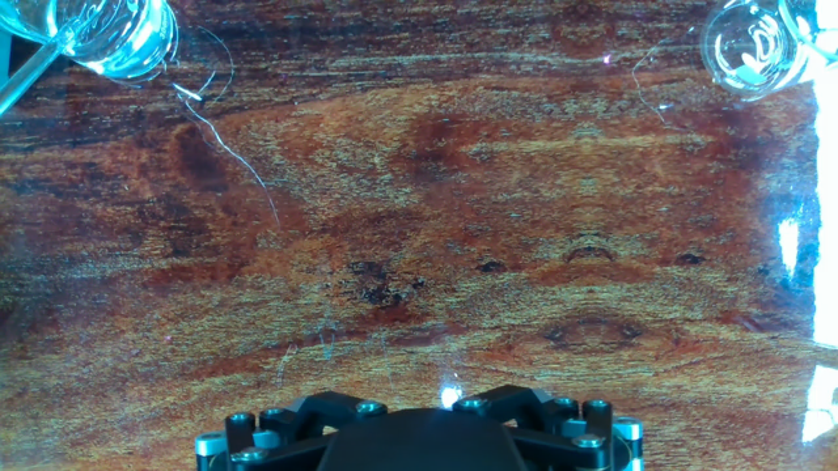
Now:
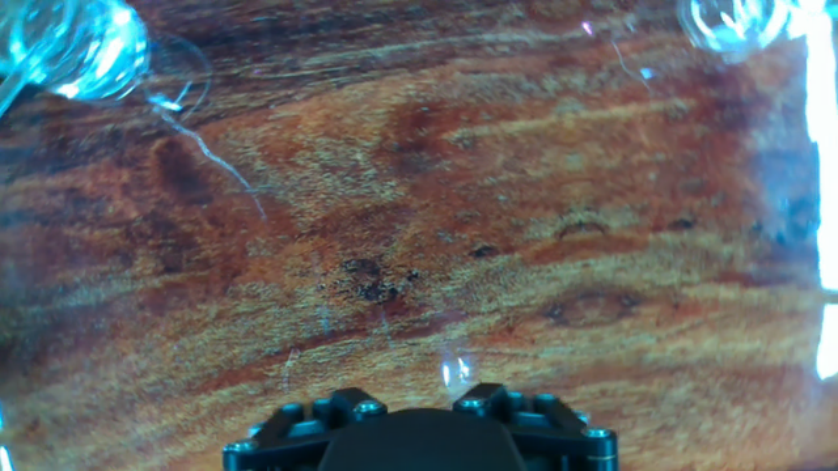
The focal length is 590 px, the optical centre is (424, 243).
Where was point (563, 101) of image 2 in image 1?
[582, 125]
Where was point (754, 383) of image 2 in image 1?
[747, 429]
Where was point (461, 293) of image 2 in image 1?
[464, 306]
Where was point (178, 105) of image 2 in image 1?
[202, 93]
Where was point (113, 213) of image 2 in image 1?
[128, 192]
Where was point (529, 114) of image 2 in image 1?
[548, 135]
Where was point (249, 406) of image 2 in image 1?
[240, 397]
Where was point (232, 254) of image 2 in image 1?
[241, 244]
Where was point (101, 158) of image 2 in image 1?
[122, 137]
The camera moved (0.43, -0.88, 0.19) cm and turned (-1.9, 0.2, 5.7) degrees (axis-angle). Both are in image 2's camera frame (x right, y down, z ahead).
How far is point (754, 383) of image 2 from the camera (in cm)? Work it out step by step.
Match in image 1: (747, 429)
Lens distortion: small
Without the rotation = (747, 429) rotated by (1.9, -0.2, -5.7) degrees = (757, 375)
Disparity in y = 375 - 383 = -8 px, too small to triangulate
Estimated depth ~ 45.4 cm
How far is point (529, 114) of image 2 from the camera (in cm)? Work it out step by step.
Match in image 1: (548, 135)
Lens distortion: small
Without the rotation = (548, 135) rotated by (1.9, -0.2, -5.7) degrees = (534, 103)
Disparity in y = 103 - 114 = -11 px
Pixels from centre = 103 - 243 = -140 px
Depth = (focal length * move down - pixels from centre * move ahead) / disparity = (590 * (-0.88) - (-140) * 0.19) / (-11) = (-519.2 - (-26.6)) / (-11) = -492.6 / (-11) = 44.8 cm
